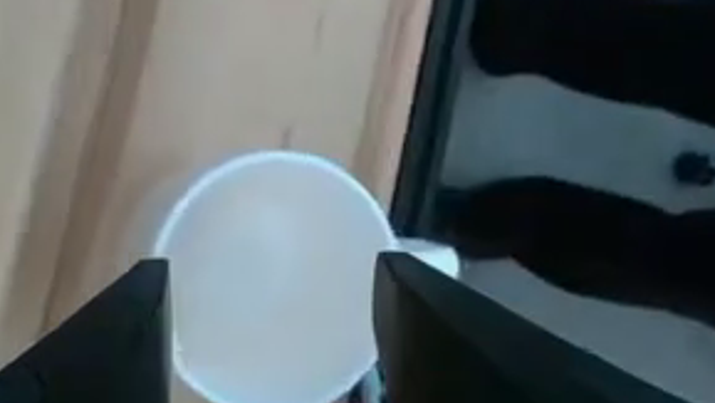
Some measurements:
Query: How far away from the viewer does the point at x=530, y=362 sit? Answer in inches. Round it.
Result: I'd say 3 inches.
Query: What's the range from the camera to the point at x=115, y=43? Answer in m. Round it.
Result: That's 0.33 meters.
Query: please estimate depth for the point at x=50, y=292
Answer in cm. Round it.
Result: Estimated at 32 centimeters.
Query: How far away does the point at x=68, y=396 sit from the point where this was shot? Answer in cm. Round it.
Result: Its depth is about 6 centimeters.
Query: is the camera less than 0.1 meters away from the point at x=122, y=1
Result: Nope.
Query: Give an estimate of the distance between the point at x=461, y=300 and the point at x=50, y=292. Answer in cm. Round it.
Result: Somewhere around 27 centimeters.
